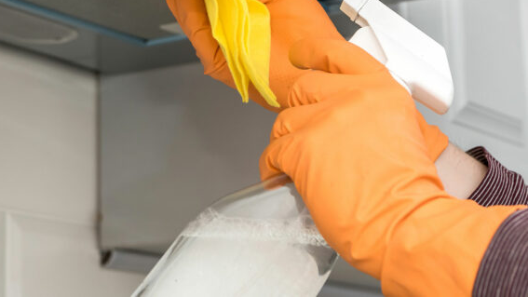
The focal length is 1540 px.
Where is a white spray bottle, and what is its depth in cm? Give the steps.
Location: (275, 209)
Edges: (199, 296), (423, 33)
Size in the image = sqrt((423 - 199)^2 + (296 - 33)^2) = 345 px
True size ≈ 20.4 cm
Distance = focal length * true size / size in the image = 1540 * 20.4 / 345 = 91.1 cm
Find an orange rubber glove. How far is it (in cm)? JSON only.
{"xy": [285, 34], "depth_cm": 99.3}
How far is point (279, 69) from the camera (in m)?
0.983
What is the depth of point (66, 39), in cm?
124.1
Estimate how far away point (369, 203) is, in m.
0.839
